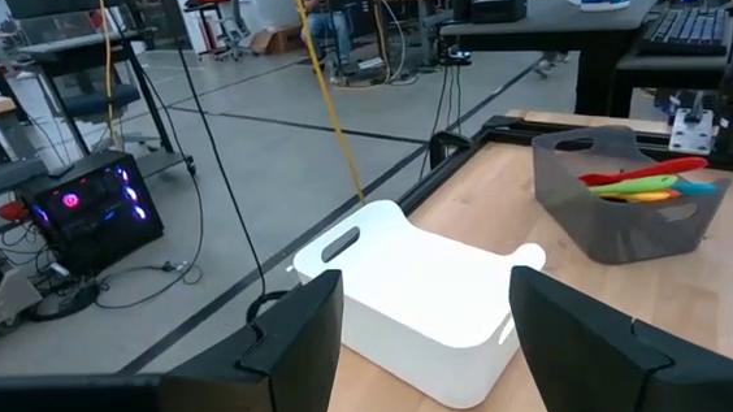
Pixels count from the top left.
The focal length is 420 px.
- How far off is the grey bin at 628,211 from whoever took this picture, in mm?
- 389 mm.
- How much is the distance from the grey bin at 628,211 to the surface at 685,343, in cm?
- 38.4 cm.
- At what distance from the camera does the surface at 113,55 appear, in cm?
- 261.6 cm.
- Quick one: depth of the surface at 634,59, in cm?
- 87.4 cm.
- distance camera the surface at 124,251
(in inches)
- 85.5 in.
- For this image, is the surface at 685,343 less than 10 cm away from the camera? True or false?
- True.
